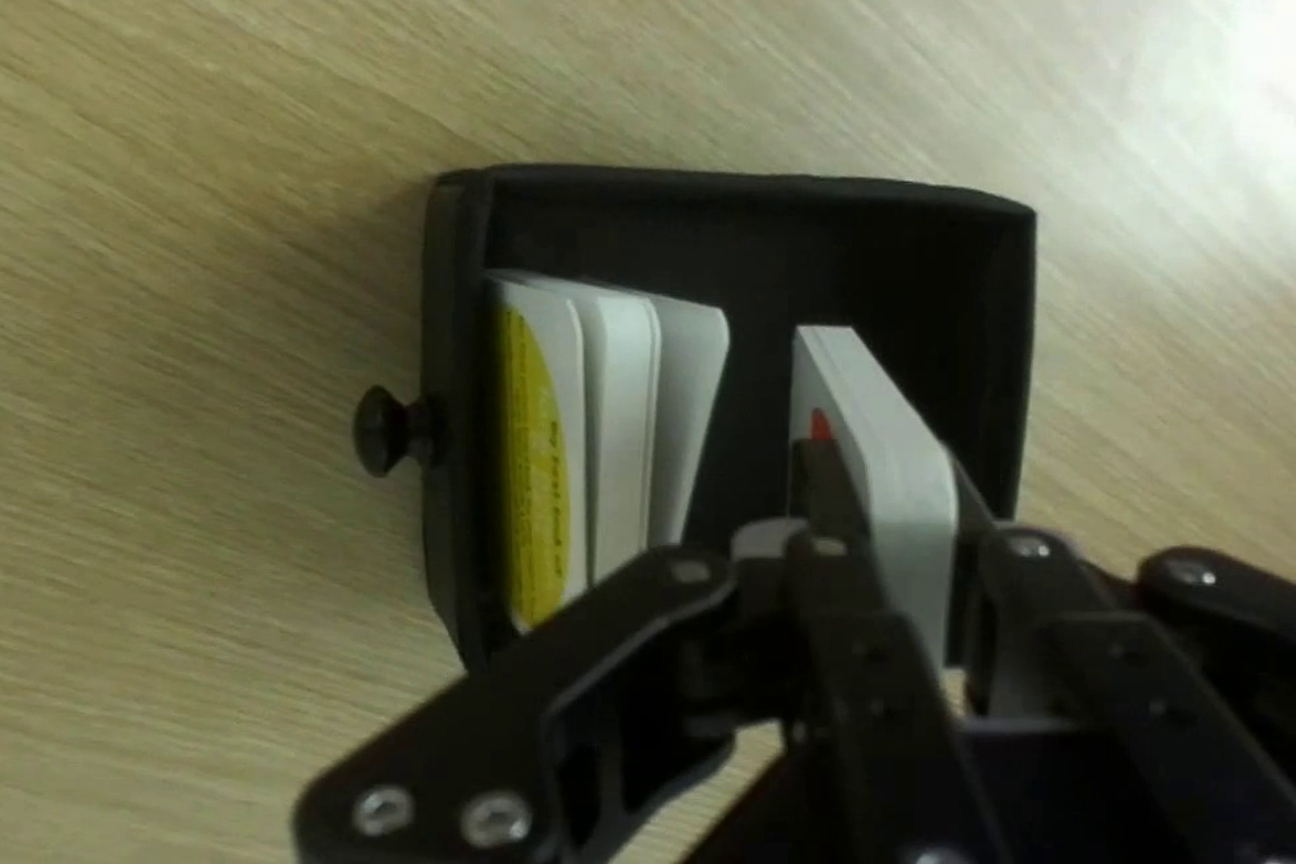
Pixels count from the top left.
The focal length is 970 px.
- Measure the width of the dark round knob from the image. Measure in centimeters.
- 1.9 cm
- Find the distance between the white book seen at (853, 410) and the camera. Measure in centimeters.
- 16.1 cm
